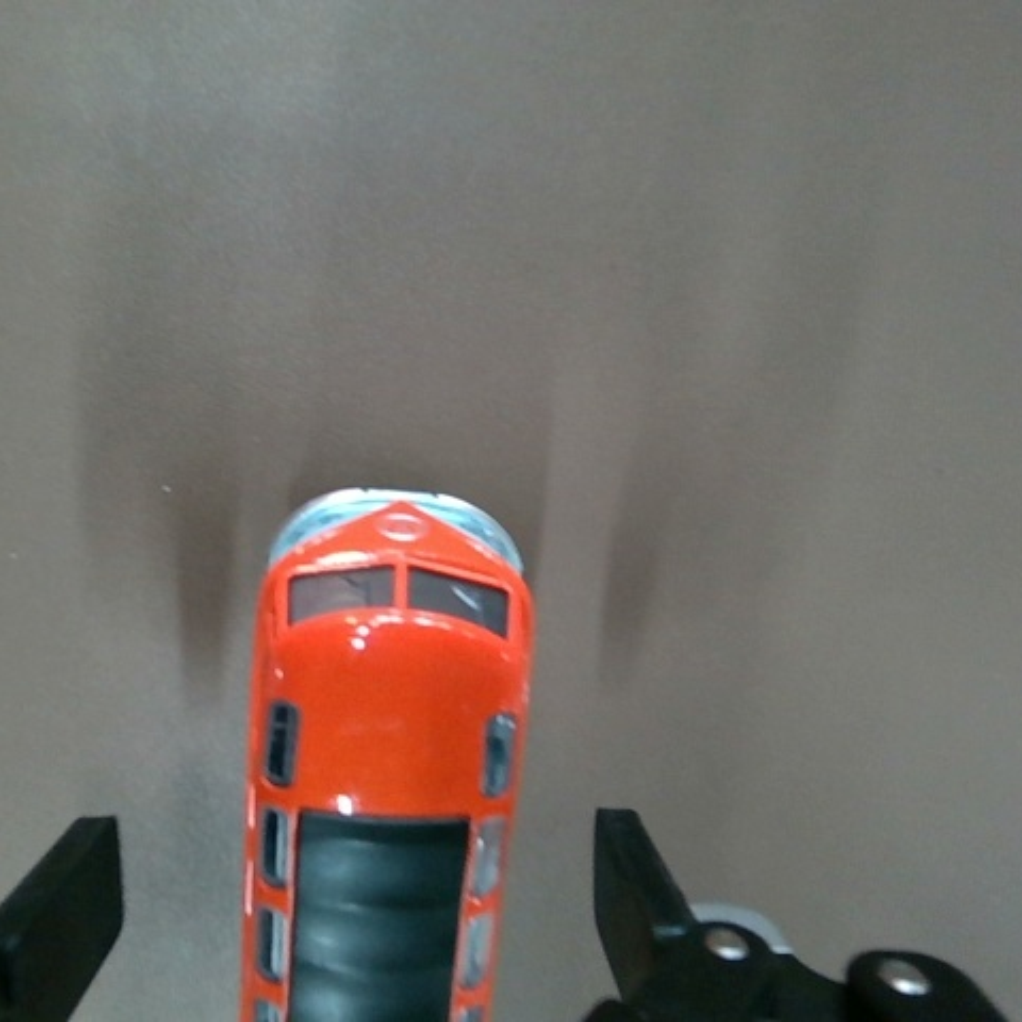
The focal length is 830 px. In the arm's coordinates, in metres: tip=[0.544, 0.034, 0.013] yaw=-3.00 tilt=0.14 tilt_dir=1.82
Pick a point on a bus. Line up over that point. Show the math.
Bus: pixel (388, 705)
Where the gripper would land: (361, 832)
Gap right in the picture ~ 0.007 m
Gap up in the picture ~ 0.041 m
Picture right, in the arm's axes = (cos(yaw), sin(yaw)) = (cos(-3.00), sin(-3.00)) = (-0.990, -0.141)
Picture up, in the arm's axes = (-sin(yaw), cos(yaw)) = (0.141, -0.990)
Move = gap right * picture right + gap up * picture up = 0.007 * (-0.990, -0.141) + 0.041 * (0.141, -0.990) = (-0.001, -0.042) m
Goal = tip + move = (0.544, 0.034) + (-0.001, -0.042) = (0.543, -0.008) m
Distance to move = sqrt((-0.001)**2 + (-0.042)**2) = 0.042 m
Lined up before the move (within 0.02 m)? 0.042 >= 0.02, so no
